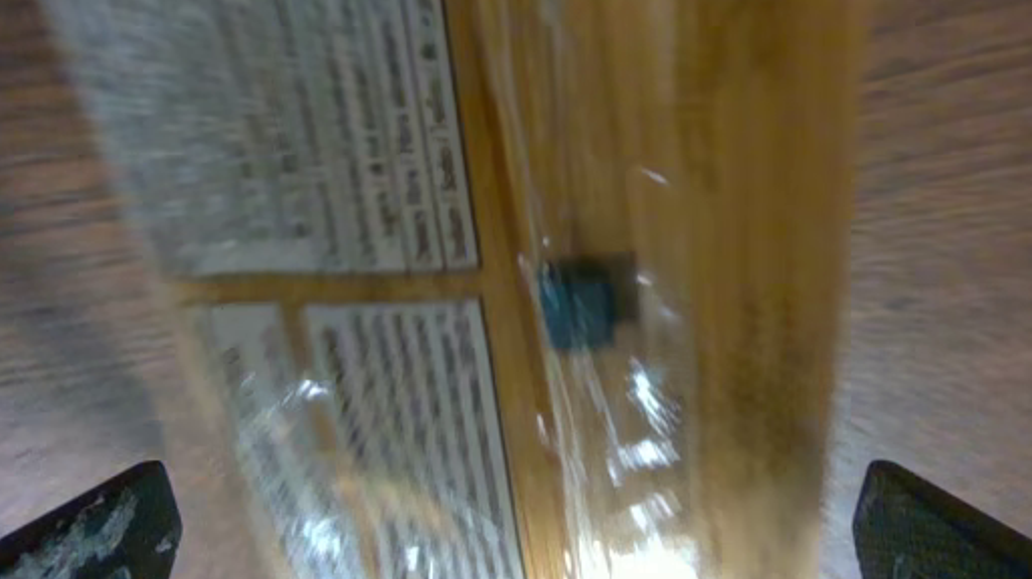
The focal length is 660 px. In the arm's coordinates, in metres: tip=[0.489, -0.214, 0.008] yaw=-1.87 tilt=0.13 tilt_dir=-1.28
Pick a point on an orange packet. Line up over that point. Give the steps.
Orange packet: at (487, 260)
Where the gripper would land: (522, 496)
Offset right in the picture ≈ -0.005 m
Offset up in the picture ≈ 0.043 m
Picture right, in the arm's axes = (cos(yaw), sin(yaw)) = (cos(-1.87), sin(-1.87)) = (-0.295, -0.956)
Picture up, in the arm's axes = (-sin(yaw), cos(yaw)) = (0.956, -0.295)
Move = offset right * picture right + offset up * picture up = -0.005 * (-0.295, -0.956) + 0.043 * (0.956, -0.295) = (0.043, -0.008) m
Target = tip + move = (0.489, -0.214) + (0.043, -0.008) = (0.532, -0.222) m
Distance to move = sqrt(0.043^2 + (-0.008)^2) = 0.044 m
Lined up before the move (within 0.02 m)? 0.044 >= 0.02, so no
